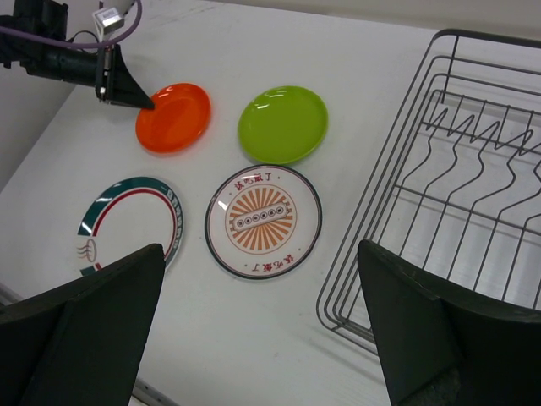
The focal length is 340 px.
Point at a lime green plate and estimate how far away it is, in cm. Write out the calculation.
Pixel: (283, 123)
Endpoints: (238, 125), (327, 125)
Size in pixels = 327 − 238 = 89 px
Real size ≈ 14.9 cm
Depth = focal length × real size / size in pixels = 340 × 14.9 / 89 = 56.9 cm
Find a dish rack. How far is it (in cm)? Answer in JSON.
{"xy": [382, 216], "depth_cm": 46.7}
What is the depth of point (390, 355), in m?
0.11
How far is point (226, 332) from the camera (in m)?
0.46
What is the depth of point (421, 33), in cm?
56.3
